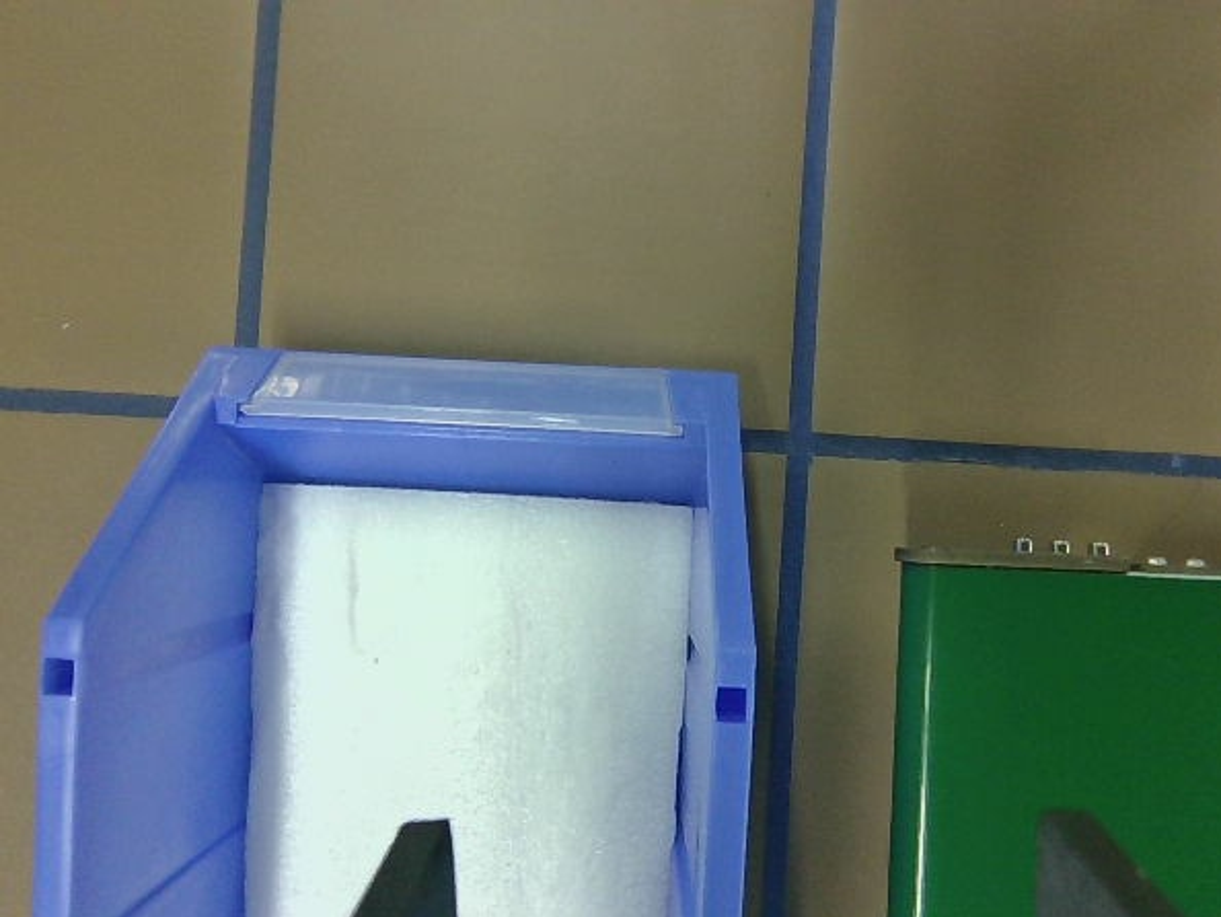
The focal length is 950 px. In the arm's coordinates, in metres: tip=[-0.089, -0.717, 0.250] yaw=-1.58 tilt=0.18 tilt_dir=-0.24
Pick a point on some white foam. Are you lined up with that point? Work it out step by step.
White foam: pixel (473, 652)
Where the gripper would land: (679, 676)
Offset right in the picture ≈ -0.081 m
Offset up in the picture ≈ 0.010 m
Picture right, in the arm's axes = (cos(yaw), sin(yaw)) = (cos(-1.58), sin(-1.58)) = (-0.009, -1.000)
Picture up, in the arm's axes = (-sin(yaw), cos(yaw)) = (1.000, -0.009)
Move = offset right × picture right + offset up × picture up = -0.081 × (-0.009, -1.000) + 0.010 × (1.000, -0.009) = (0.011, 0.081) m
New position = tip + move = (-0.089, -0.717) + (0.011, 0.081) = (-0.078, -0.636) m
Length of the move = √(0.011² + 0.081²) = 0.082 m
Lined up (within 0.02 m)? 0.082 ≥ 0.02, so no
